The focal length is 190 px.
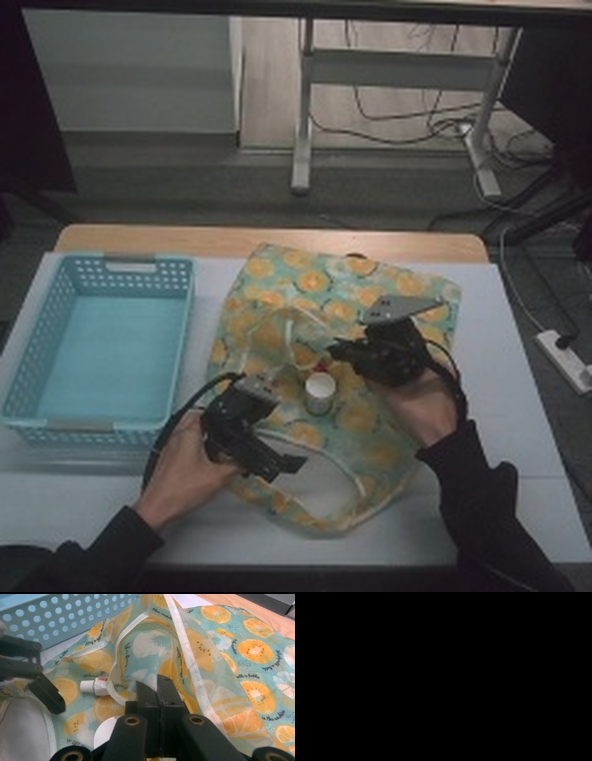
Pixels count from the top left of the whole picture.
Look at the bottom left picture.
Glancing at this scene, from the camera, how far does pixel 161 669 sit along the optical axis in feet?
0.40

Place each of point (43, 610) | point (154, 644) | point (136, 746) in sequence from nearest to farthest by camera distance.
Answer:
1. point (136, 746)
2. point (154, 644)
3. point (43, 610)

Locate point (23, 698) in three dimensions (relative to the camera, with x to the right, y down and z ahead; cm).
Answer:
(-15.3, 2.6, 22.3)

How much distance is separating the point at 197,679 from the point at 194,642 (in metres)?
0.03

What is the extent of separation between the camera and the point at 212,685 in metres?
0.14

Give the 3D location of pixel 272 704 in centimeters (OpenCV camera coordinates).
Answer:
(14.8, 3.3, 23.4)

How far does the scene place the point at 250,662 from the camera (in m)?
0.27

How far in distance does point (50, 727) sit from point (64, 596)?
16.4 cm

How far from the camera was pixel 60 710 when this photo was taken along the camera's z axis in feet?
0.58

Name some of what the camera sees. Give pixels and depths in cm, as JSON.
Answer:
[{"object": "small tube", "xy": [95, 685], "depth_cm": 21.5}]

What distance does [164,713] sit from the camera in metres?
0.08

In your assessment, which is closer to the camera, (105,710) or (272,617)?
(105,710)

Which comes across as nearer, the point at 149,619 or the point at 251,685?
the point at 149,619

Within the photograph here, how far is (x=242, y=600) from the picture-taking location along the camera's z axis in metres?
0.41

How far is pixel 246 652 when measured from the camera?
11.11 inches

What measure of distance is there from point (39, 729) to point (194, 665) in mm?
180

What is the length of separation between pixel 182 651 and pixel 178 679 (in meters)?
0.02

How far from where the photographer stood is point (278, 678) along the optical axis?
0.846 ft
